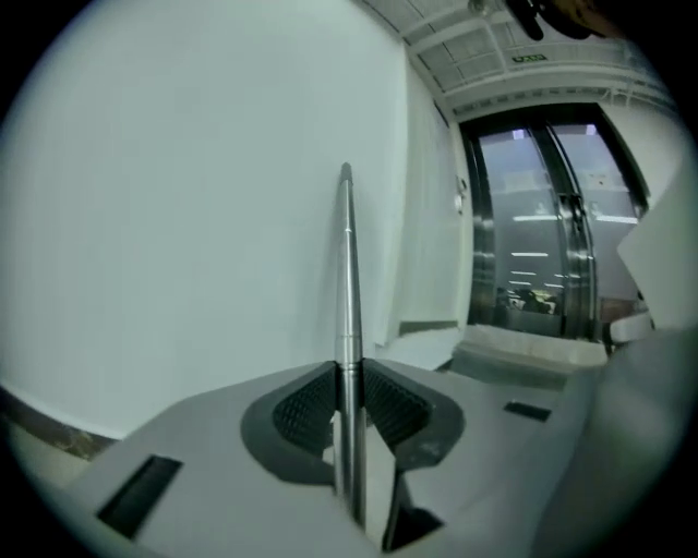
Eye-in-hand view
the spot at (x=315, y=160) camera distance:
27.2 centimeters
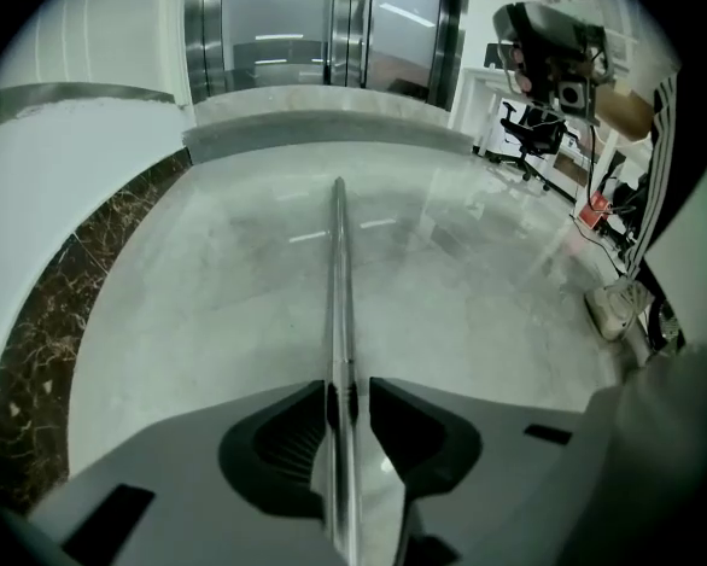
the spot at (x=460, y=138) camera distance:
97.0 centimeters
